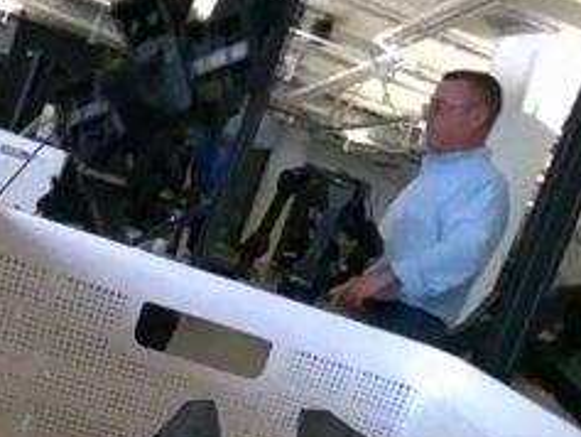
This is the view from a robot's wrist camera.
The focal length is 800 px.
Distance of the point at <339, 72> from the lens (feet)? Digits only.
18.0
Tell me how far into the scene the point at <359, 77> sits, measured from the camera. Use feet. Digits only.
18.0
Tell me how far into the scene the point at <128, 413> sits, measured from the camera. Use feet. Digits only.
1.5
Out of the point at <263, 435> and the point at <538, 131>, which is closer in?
point at <263, 435>
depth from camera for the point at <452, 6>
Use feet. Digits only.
16.9
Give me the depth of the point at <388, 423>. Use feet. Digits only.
1.6
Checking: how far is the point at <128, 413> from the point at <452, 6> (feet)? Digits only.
16.4
